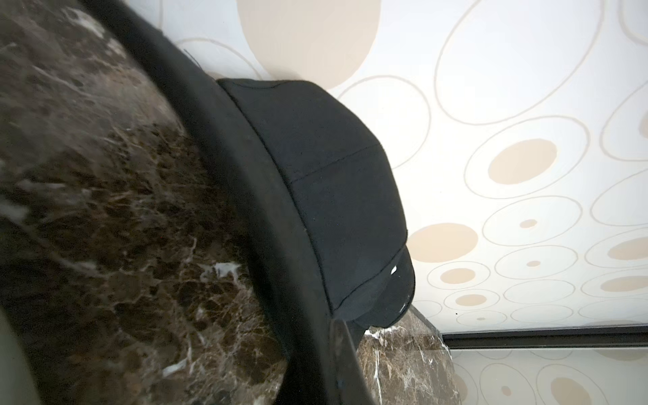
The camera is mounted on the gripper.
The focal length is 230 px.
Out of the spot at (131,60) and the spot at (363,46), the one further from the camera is the spot at (363,46).
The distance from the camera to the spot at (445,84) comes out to 19.5 cm.
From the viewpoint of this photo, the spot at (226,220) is 16.9 cm away.
